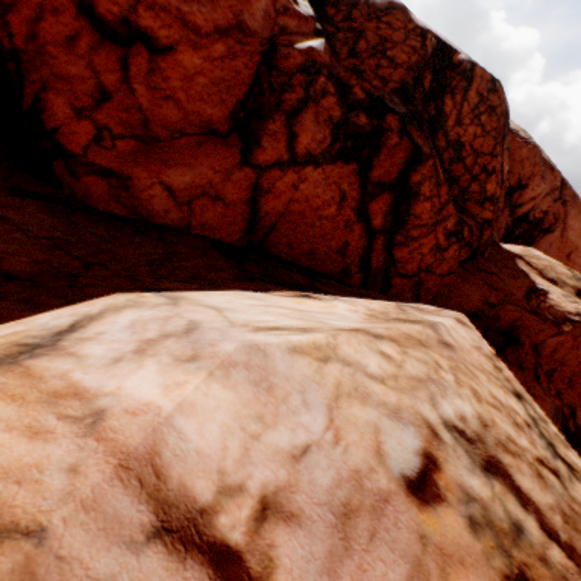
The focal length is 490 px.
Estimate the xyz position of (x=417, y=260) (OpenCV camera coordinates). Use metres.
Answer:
(3.52, -0.86, 13.00)

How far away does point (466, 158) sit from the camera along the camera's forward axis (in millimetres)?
14450

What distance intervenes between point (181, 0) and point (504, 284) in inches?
460

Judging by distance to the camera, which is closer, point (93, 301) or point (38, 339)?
point (38, 339)

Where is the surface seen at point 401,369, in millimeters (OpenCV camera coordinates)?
(1127, 782, 4810)

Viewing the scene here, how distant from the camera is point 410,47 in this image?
1254 cm

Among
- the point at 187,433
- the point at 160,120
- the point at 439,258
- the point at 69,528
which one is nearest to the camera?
the point at 69,528

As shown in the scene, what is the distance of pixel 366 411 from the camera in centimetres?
409

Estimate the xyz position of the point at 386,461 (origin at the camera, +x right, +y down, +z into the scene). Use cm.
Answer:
(75, 132, 373)

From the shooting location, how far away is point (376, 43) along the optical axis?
40.2 feet

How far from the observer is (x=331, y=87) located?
10986 millimetres

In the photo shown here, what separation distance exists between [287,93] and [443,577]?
9.80 meters

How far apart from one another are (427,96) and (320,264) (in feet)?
19.3

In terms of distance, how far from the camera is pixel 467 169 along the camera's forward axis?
47.8 ft

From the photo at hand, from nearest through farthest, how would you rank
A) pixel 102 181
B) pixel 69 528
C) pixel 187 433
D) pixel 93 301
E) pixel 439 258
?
pixel 69 528, pixel 187 433, pixel 93 301, pixel 102 181, pixel 439 258

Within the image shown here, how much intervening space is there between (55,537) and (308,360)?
94.4 inches

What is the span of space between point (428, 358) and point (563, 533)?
1966mm

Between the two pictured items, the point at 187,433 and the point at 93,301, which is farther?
the point at 93,301

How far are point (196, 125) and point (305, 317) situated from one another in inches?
256

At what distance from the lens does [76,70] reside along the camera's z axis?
9523mm

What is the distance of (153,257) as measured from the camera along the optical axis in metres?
7.97

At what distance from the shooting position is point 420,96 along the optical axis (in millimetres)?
12789
